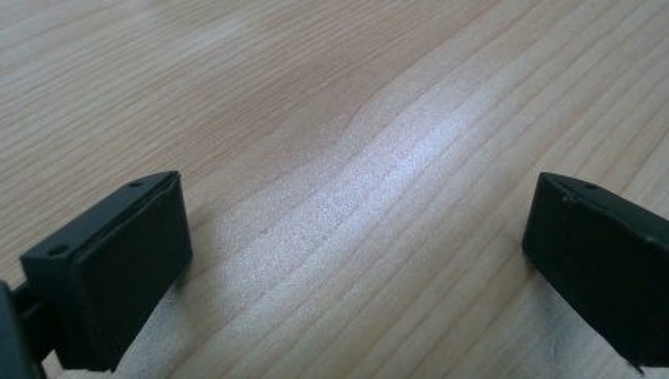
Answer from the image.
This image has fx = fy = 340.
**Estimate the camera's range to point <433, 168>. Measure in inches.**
4.2 in.

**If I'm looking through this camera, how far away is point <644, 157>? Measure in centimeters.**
10.9 cm.

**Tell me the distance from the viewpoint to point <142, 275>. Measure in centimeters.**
6.8 cm.

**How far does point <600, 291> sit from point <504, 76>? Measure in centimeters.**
8.0 cm.

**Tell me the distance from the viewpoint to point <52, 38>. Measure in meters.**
0.125 m.

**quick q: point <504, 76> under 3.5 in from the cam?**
No.

